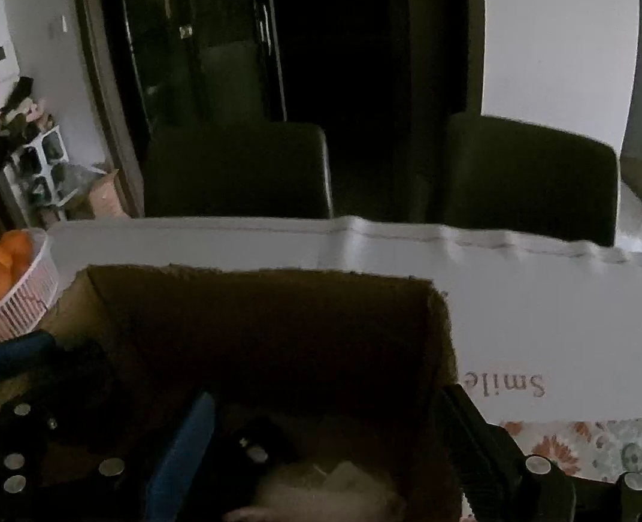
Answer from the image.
table visible:
True
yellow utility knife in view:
False
the cardboard box at <443, 337> depth value:
6.0 in
distance from camera to the point at <321, 347>:
8.6 in
